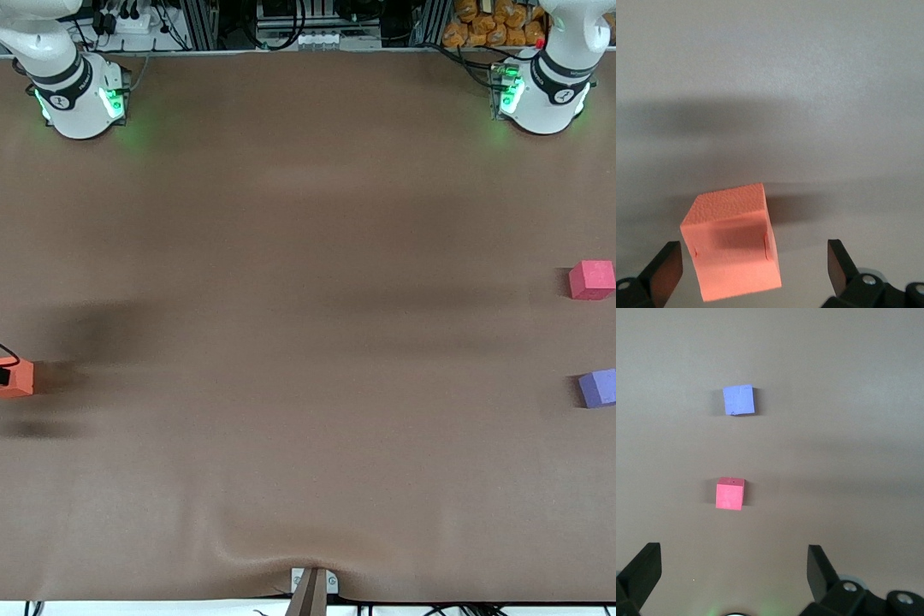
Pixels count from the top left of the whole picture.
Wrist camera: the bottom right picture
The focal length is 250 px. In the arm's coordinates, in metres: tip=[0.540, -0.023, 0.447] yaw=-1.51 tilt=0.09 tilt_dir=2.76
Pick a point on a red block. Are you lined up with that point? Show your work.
Red block: pixel (730, 493)
Where the gripper would land: (753, 458)
Error right in the image: about -0.051 m
Error up in the image: about -0.070 m
Image right, in the arm's axes = (cos(yaw), sin(yaw)) = (cos(-1.51), sin(-1.51)) = (0.061, -0.998)
Image up, in the arm's axes = (-sin(yaw), cos(yaw)) = (0.998, 0.061)
Move = error right * image right + error up * image up = -0.051 * (0.061, -0.998) + (-0.070) * (0.998, 0.061) = (-0.073, 0.047) m
Goal = tip + move = (0.540, -0.023) + (-0.073, 0.047) = (0.467, 0.024) m
Length of the move = sqrt((-0.073)^2 + 0.047^2) = 0.087 m
Lined up (within 0.02 m)? 0.087 >= 0.02, so no
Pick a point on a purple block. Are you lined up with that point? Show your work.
Purple block: pixel (738, 400)
Where the gripper would land: (753, 458)
Error right in the image: about -0.026 m
Error up in the image: about 0.136 m
Image right, in the arm's axes = (cos(yaw), sin(yaw)) = (cos(-1.51), sin(-1.51)) = (0.061, -0.998)
Image up, in the arm's axes = (-sin(yaw), cos(yaw)) = (0.998, 0.061)
Move = error right * image right + error up * image up = -0.026 * (0.061, -0.998) + 0.136 * (0.998, 0.061) = (0.134, 0.034) m
Goal = tip + move = (0.540, -0.023) + (0.134, 0.034) = (0.674, 0.011) m
Length of the move = sqrt(0.134^2 + 0.034^2) = 0.138 m
Lined up (within 0.02 m)? 0.138 >= 0.02, so no
